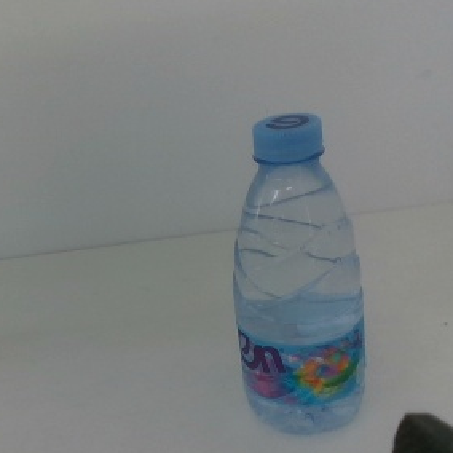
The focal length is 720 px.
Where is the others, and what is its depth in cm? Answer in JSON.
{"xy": [295, 292], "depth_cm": 33.5}
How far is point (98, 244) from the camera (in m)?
0.644
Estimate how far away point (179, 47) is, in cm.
55.6
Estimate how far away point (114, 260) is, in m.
0.602
